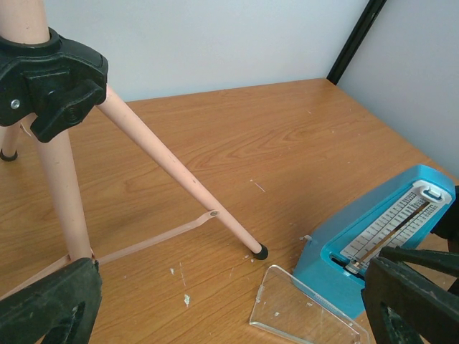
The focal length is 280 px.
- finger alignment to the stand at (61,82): 7.9 cm left; 5.5 cm up.
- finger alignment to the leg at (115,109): 6.5 cm left; 3.8 cm up.
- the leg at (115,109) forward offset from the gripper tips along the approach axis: 8.6 cm.
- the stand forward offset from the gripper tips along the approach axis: 6.2 cm.
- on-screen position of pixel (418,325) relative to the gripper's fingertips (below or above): Below.
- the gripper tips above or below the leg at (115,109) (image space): Below.
